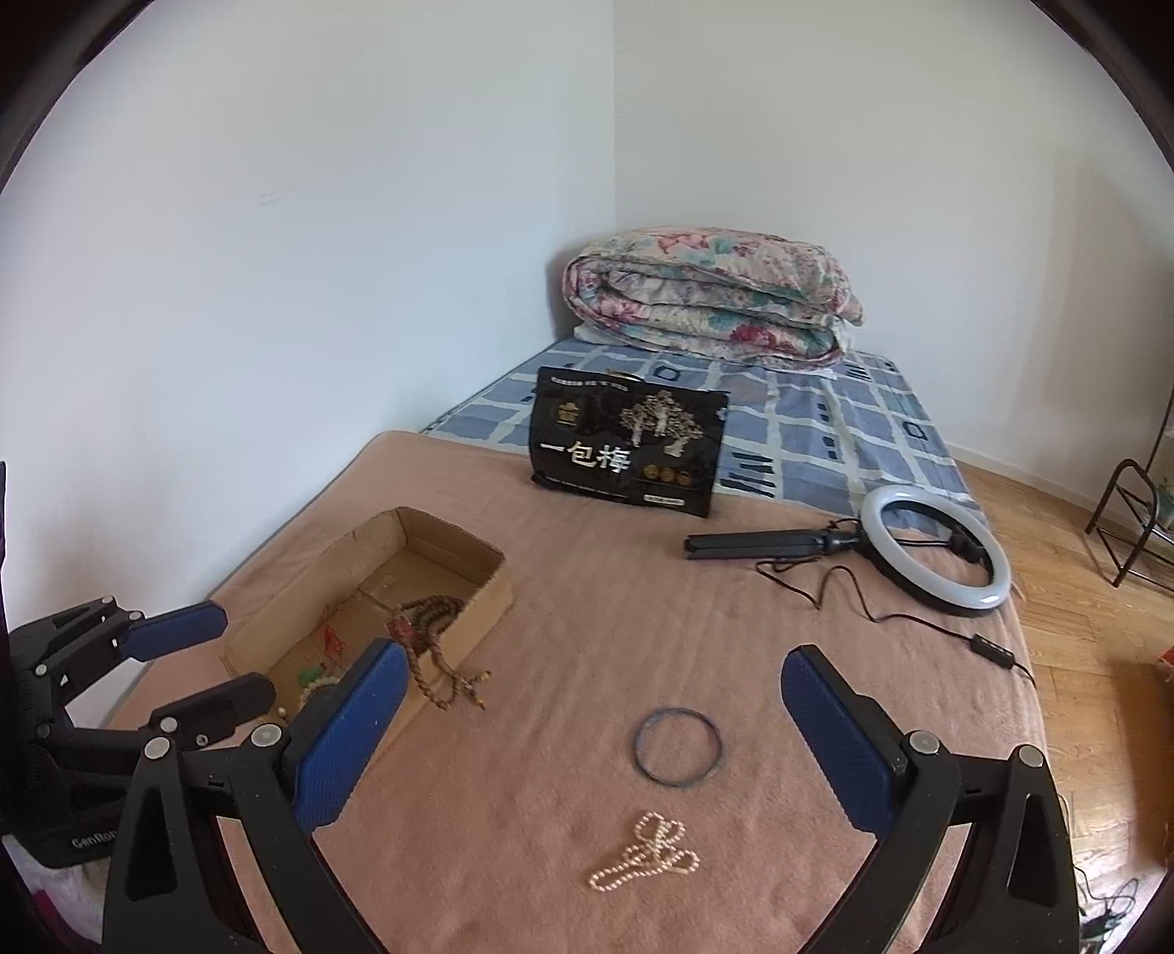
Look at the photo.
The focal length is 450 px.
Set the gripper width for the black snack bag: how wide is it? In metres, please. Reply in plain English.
The breadth of the black snack bag is about 0.148 metres.

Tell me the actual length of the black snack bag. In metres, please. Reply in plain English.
The estimate for the length of the black snack bag is 0.232 metres.

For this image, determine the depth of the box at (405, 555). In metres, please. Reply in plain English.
The depth of the box at (405, 555) is 0.481 metres.

